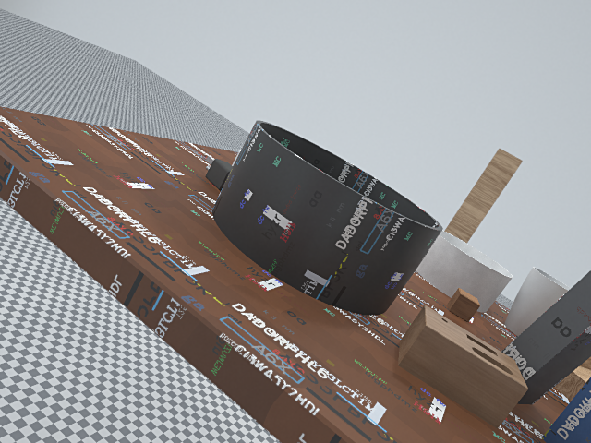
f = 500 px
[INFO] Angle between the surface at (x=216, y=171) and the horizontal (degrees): 90 degrees
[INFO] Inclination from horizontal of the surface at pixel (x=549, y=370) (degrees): 80 degrees
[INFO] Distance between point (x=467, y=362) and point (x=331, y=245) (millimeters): 134 millimetres
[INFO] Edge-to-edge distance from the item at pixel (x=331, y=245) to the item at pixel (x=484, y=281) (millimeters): 152 millimetres
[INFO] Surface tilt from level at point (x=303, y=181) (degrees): 90 degrees
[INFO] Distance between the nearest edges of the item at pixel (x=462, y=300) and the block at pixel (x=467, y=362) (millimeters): 191 millimetres
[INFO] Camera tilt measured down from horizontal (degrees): 14 degrees
